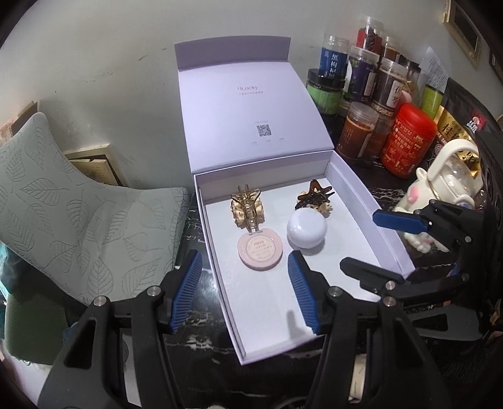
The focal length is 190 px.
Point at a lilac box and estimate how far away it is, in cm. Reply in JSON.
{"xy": [254, 125], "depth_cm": 26.8}
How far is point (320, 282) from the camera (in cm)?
8.3
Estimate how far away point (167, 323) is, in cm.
6.1
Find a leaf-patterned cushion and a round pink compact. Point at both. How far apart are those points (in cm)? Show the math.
Leaf-patterned cushion: at (98, 239), depth ≈ 51.1 cm
Round pink compact: at (261, 249), depth ≈ 22.9 cm
Difference in the image plane ≈ 52.6 cm
Depth difference = 51.1 − 22.9 = 28.2 cm
Straight-line distance = √(difference in the image plane² + depth difference²) = √(52.6² + 28.2²) = 59.7 cm
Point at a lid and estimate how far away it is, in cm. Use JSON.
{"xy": [336, 83], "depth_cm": 26.6}
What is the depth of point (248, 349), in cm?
16.4
